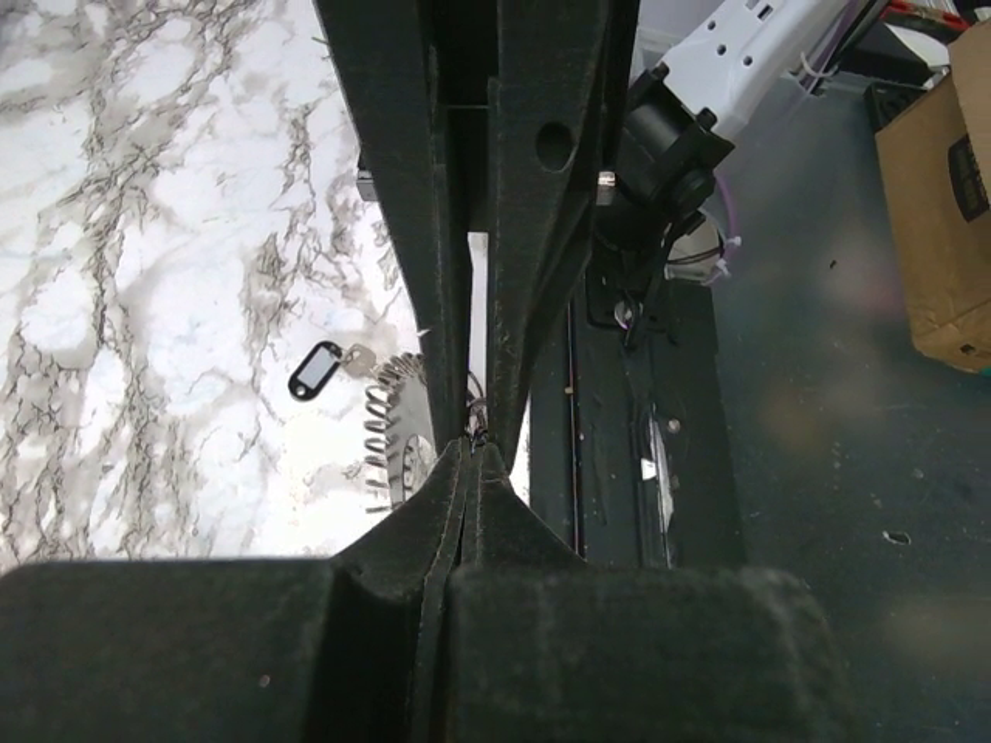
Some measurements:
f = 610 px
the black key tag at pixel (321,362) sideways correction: Left by 122 millimeters
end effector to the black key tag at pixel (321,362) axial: 207 millimeters
